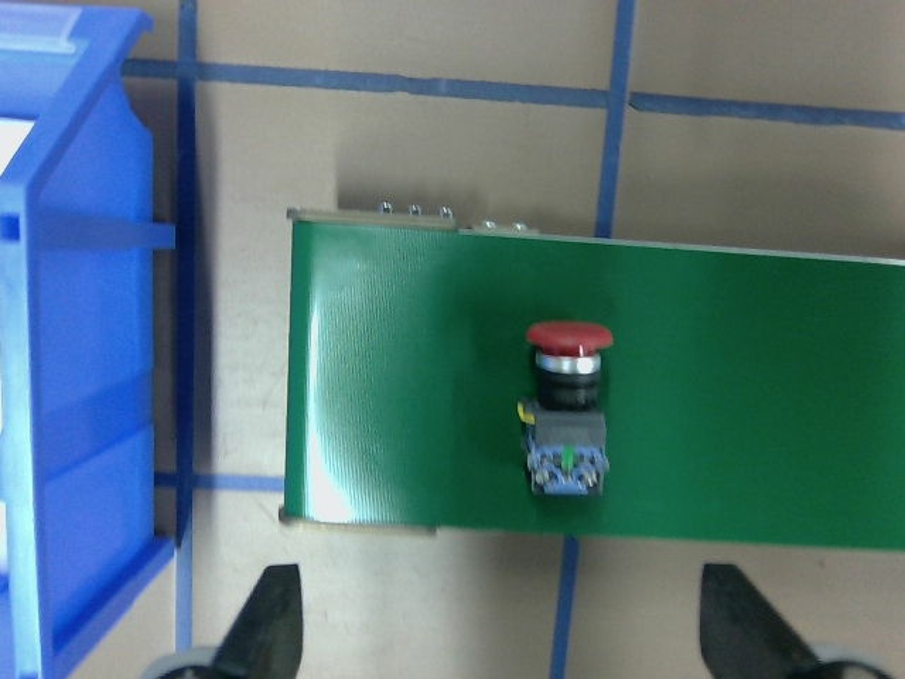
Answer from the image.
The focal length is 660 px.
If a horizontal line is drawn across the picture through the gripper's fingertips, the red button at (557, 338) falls above it.
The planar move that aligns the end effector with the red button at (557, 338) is 3.4 cm to the right and 4.2 cm up.
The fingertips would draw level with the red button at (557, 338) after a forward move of 15.2 cm.
